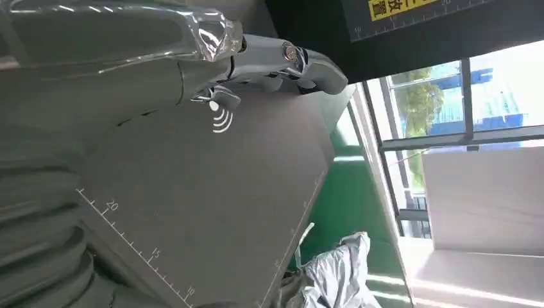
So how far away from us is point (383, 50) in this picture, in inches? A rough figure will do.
roughly 12 in
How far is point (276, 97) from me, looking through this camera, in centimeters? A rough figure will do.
roughly 36 cm
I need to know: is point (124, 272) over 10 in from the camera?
nope
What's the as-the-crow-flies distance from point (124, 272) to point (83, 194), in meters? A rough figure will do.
roughly 0.06 m
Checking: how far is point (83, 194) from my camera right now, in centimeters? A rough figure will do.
roughly 16 cm
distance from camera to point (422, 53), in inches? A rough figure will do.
roughly 12 in
